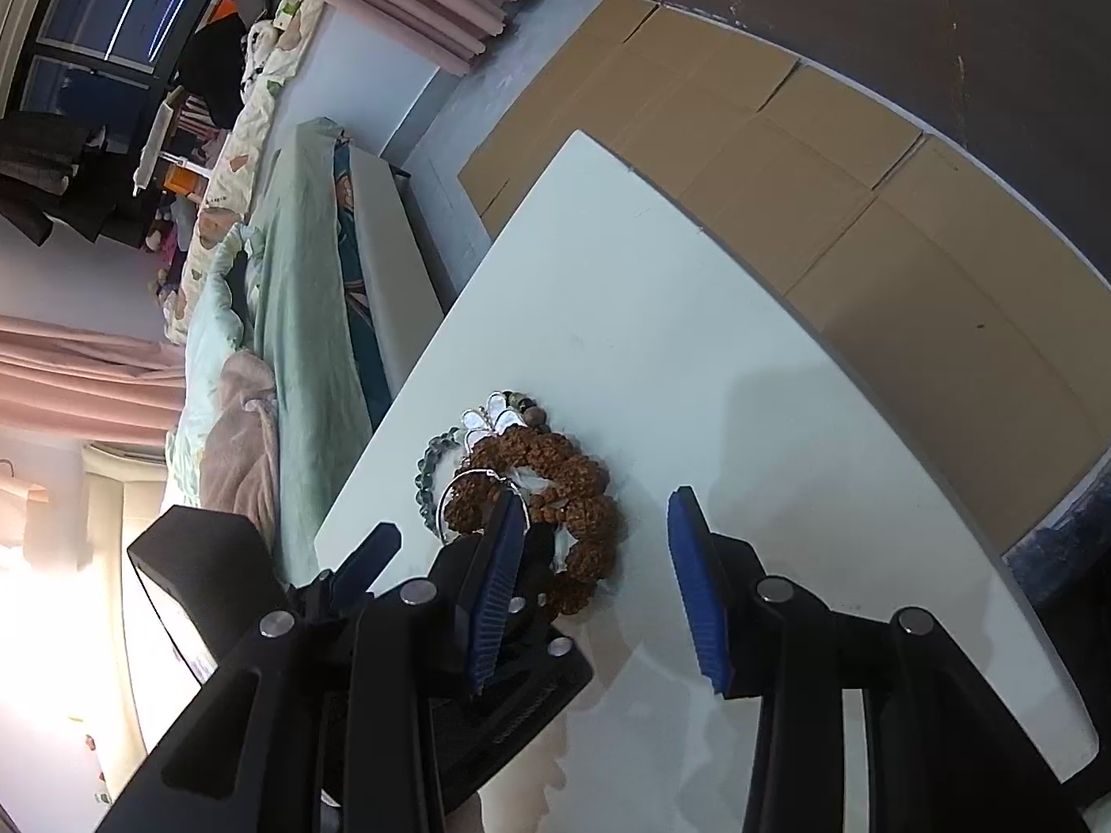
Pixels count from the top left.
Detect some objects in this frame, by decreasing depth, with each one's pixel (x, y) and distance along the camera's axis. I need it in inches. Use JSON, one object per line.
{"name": "black fabric", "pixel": [235, 277], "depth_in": 32.2}
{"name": "green bedspread", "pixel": [299, 320], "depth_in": 25.6}
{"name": "brown blanket", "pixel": [239, 473], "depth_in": 21.7}

